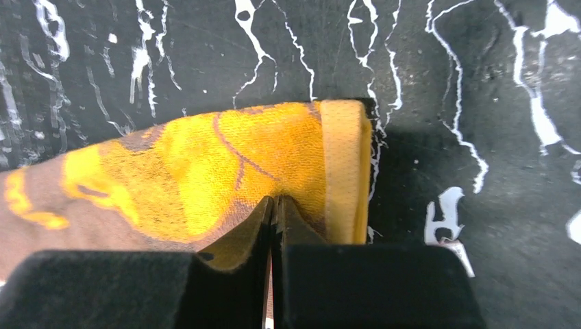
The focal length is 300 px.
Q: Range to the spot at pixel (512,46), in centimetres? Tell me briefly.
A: From the viewpoint of this photo, the spot at pixel (512,46) is 9.7 centimetres away.
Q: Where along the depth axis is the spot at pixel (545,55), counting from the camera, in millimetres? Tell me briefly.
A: From the lens, the spot at pixel (545,55) is about 94 millimetres away.
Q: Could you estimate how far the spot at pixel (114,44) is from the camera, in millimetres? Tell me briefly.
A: In camera coordinates, the spot at pixel (114,44) has a depth of 181 millimetres.
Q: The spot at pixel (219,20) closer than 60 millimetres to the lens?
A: nope
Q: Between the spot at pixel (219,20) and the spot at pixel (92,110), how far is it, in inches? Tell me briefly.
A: From the spot at pixel (92,110) to the spot at pixel (219,20) it is 5.0 inches.
